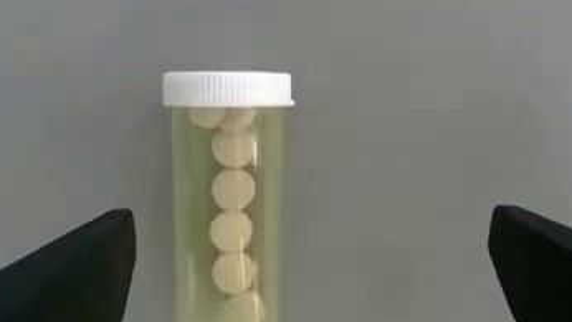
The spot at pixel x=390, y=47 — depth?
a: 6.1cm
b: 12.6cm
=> b
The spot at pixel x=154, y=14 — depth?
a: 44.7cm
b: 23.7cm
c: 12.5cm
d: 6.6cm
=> c
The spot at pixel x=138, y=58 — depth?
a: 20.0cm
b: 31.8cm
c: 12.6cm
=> c
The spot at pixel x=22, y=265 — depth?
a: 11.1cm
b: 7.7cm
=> b
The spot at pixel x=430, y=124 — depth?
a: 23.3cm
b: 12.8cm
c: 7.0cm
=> b
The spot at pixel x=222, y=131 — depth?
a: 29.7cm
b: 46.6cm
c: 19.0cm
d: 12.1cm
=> d
